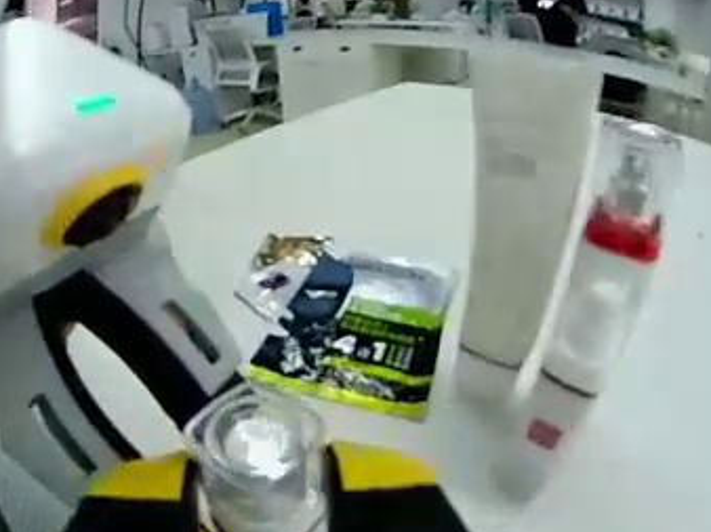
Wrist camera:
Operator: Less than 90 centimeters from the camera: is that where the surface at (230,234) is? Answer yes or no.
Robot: Yes
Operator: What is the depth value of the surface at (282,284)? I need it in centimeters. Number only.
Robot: 35.1
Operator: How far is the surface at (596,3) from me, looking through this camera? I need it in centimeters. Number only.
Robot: 393.7
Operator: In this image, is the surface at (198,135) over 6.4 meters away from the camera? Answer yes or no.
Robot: No
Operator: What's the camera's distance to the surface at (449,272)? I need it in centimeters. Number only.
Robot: 36.2
